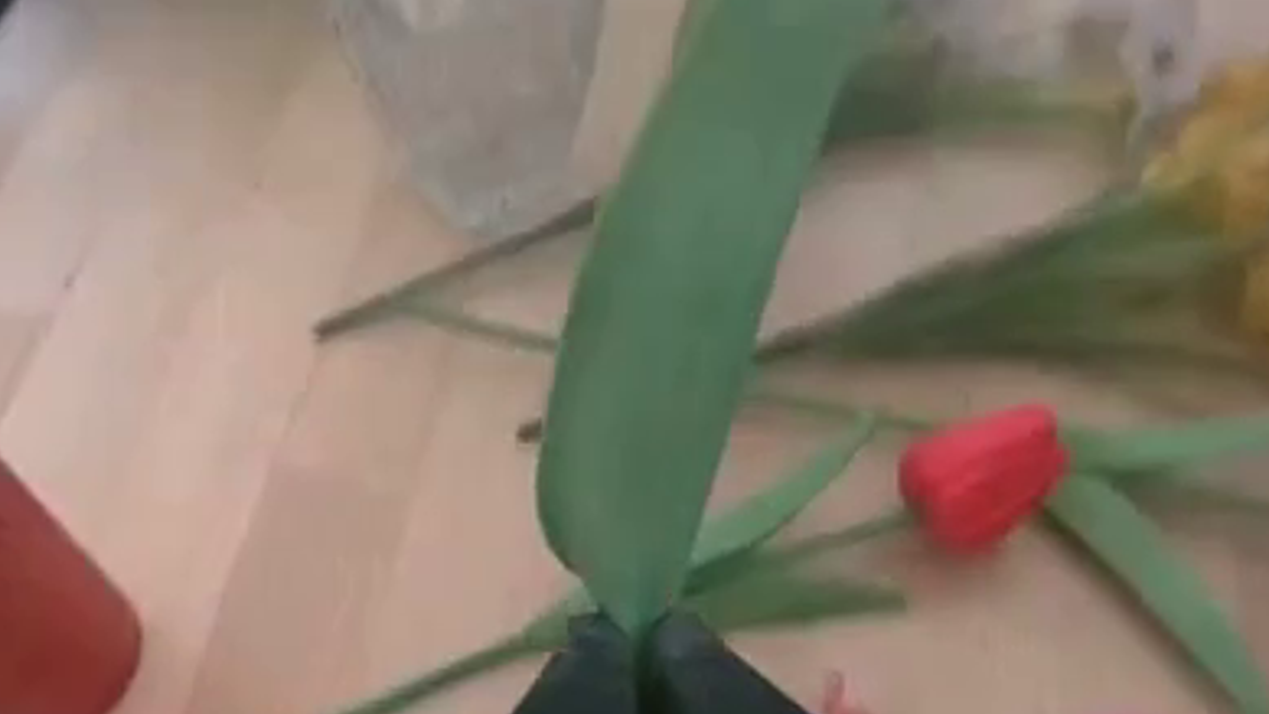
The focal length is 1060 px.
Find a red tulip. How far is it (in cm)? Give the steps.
Pixel: (980, 474)
Edges: (909, 505), (1066, 460)
Size in the image = √((1066 - 909)² + (505 - 460)²) = 163 px
Real size ≈ 4.3 cm
Depth = focal length × real size / size in the image = 1060 × 4.3 / 163 = 28.0 cm
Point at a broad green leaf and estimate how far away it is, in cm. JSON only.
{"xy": [712, 249], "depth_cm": 10.7}
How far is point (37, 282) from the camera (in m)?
0.369
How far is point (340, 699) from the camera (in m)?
0.288
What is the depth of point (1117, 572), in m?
0.290
